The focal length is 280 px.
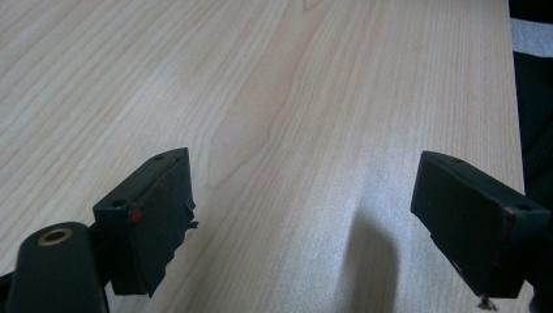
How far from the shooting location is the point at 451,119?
0.142 metres

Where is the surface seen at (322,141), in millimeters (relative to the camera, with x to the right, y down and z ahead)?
(21, -7, 129)

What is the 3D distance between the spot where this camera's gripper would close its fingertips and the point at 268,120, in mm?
33

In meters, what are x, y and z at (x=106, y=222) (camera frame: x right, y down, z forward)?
(-0.037, 0.014, 0.061)

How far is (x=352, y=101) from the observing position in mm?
142

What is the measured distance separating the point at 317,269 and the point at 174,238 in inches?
2.03

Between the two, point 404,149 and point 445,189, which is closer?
point 445,189

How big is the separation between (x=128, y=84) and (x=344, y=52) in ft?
0.377

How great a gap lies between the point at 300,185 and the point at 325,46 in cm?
8.8

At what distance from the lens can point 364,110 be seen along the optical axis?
140mm

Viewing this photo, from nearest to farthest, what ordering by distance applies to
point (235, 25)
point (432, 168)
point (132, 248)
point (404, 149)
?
point (132, 248)
point (432, 168)
point (404, 149)
point (235, 25)

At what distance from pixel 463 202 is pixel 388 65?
0.345 feet

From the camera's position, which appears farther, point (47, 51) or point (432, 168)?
point (47, 51)

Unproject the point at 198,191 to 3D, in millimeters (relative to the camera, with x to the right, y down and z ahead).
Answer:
(-31, 14, 112)

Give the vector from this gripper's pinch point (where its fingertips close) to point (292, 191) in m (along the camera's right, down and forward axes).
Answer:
(-0.003, 0.006, 0.002)

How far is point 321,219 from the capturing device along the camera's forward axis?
11.0 centimetres

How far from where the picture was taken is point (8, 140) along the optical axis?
11.6 centimetres

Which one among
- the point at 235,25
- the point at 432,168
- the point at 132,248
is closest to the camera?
the point at 132,248

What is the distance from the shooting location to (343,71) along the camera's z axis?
15.2 centimetres

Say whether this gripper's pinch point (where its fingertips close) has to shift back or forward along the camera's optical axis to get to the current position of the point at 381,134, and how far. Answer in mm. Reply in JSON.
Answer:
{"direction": "forward", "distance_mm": 20}

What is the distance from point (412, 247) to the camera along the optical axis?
108 mm

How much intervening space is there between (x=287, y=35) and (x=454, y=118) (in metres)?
0.099

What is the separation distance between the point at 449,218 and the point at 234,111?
0.095 meters

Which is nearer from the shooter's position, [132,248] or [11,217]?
[132,248]

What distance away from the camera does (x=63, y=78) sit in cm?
13.5

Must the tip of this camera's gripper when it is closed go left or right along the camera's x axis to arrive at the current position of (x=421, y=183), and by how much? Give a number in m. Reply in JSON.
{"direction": "right", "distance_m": 0.037}

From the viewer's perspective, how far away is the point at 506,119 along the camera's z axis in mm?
145
